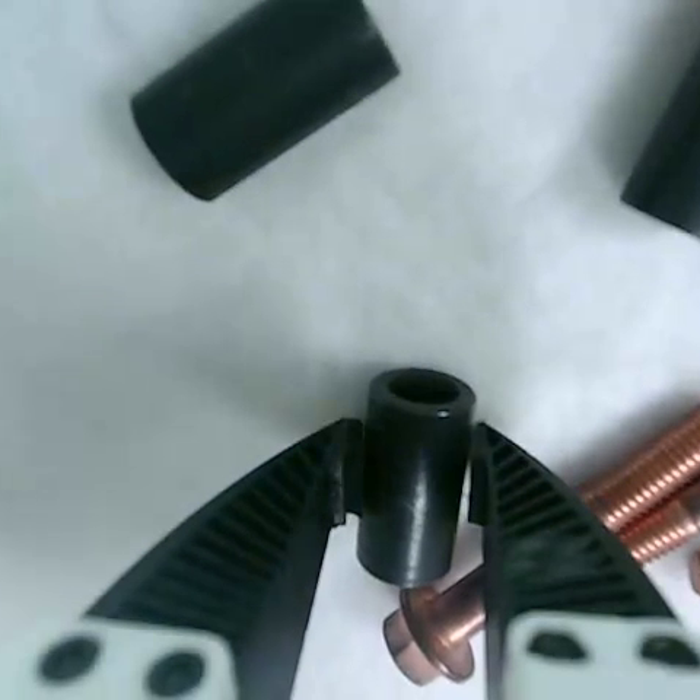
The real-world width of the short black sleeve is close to 0.017 m.
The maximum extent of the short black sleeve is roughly 0.037 m.
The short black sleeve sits 0.105 m from the camera.
